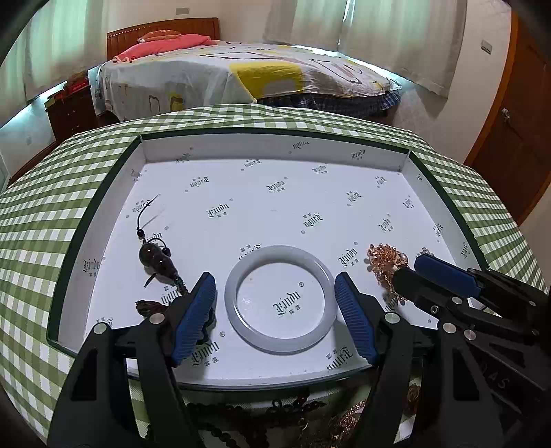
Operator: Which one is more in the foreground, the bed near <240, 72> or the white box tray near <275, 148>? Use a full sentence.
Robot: Measured from the camera, the closer of the bed near <240, 72> and the white box tray near <275, 148> is the white box tray.
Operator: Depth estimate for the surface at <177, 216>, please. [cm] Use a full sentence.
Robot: The camera sees the surface at <177, 216> at a depth of 15.8 cm.
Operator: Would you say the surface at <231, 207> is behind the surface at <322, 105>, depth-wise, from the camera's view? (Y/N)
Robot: N
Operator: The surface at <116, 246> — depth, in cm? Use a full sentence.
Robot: From the lens, the surface at <116, 246> is about 13.1 cm away.
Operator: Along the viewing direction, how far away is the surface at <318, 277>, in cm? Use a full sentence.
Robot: Measured from the camera, the surface at <318, 277> is 13.6 cm away.
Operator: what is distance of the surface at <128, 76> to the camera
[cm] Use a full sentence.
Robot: The camera depth at the surface at <128, 76> is 63.5 cm.
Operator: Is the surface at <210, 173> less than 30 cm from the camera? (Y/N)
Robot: Y
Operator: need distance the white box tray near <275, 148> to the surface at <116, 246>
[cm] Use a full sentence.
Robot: Going straight from the white box tray near <275, 148> to the surface at <116, 246> covers 17.9 cm.
